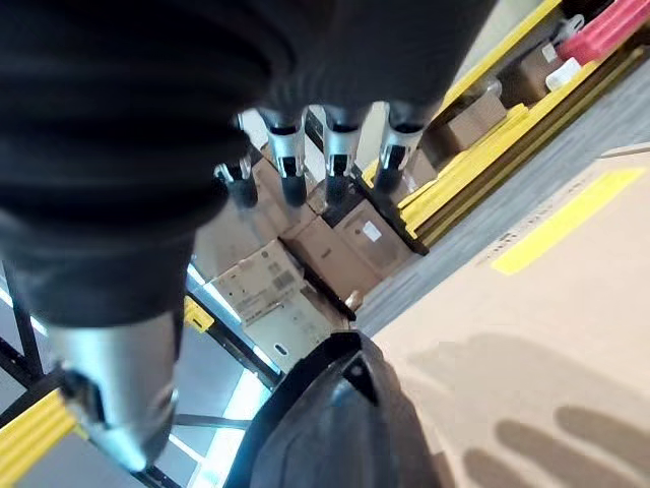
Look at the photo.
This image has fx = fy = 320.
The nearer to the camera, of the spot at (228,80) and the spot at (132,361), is the spot at (228,80).
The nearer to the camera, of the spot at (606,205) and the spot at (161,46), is the spot at (161,46).
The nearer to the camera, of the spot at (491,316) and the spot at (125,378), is the spot at (125,378).
